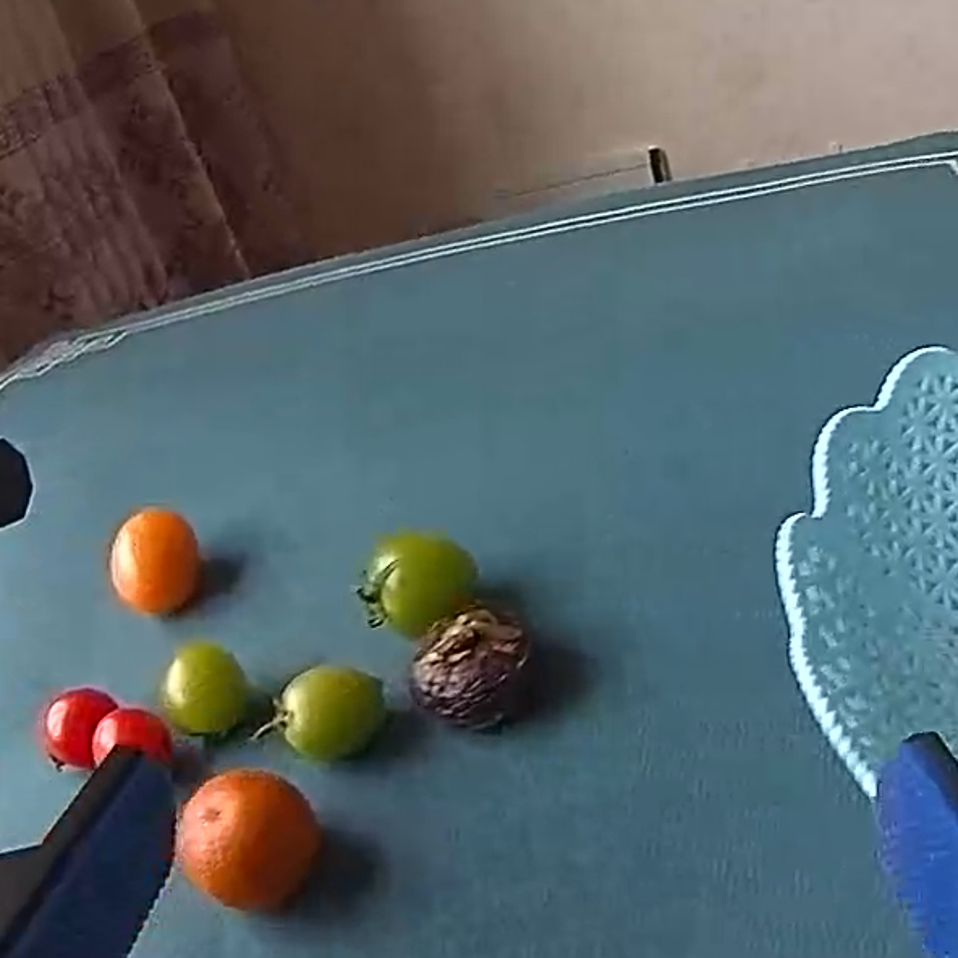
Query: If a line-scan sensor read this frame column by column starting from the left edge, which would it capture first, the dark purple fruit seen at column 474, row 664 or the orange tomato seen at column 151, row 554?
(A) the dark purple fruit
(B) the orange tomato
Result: (B)
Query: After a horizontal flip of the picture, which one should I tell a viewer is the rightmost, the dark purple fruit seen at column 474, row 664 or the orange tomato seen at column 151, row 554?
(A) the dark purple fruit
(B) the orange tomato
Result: (B)
